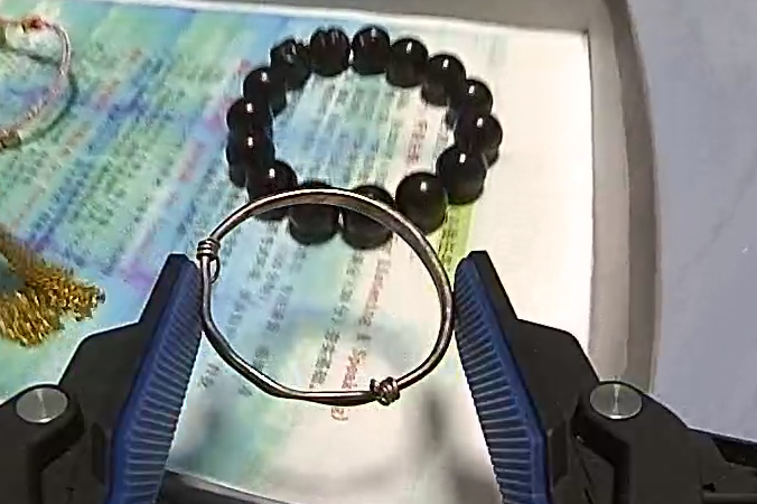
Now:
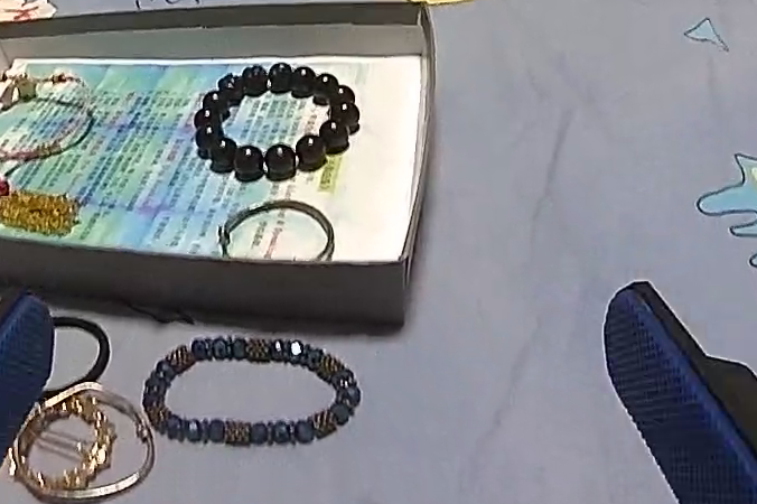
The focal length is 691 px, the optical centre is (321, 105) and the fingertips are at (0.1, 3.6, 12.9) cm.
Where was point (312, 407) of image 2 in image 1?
out of view
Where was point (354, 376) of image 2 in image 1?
out of view
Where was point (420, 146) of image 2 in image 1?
[609, 196]
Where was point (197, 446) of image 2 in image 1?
out of view
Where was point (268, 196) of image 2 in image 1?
[344, 278]
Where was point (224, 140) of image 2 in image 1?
[274, 163]
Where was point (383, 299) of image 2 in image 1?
out of view
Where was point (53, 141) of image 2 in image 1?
[12, 125]
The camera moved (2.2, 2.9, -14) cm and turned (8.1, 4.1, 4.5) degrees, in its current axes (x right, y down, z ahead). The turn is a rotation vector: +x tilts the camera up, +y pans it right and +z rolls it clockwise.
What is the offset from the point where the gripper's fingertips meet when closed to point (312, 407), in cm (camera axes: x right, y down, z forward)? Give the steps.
Same point in image 1: out of view, so can't triangulate
Depth ≈ 21.3 cm
Right of the camera ≈ -0.3 cm
Down from the camera ≈ 10.0 cm
Offset = (right, down, depth) - fingertips = (-0.3, 10.0, 21.3) - (0.1, 3.6, 12.9) = (-0.4, 6.4, 8.4) cm
Between the fingers? no
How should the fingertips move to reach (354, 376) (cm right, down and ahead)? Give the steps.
Same point in image 1: out of view, so can't triangulate
Depth ≈ 22.1 cm
Right of the camera ≈ 1.1 cm
Down from the camera ≈ 9.2 cm
Offset = (right, down, depth) - fingertips = (1.1, 9.2, 22.1) - (0.1, 3.6, 12.9) = (1.0, 5.6, 9.2) cm
Between the fingers? no
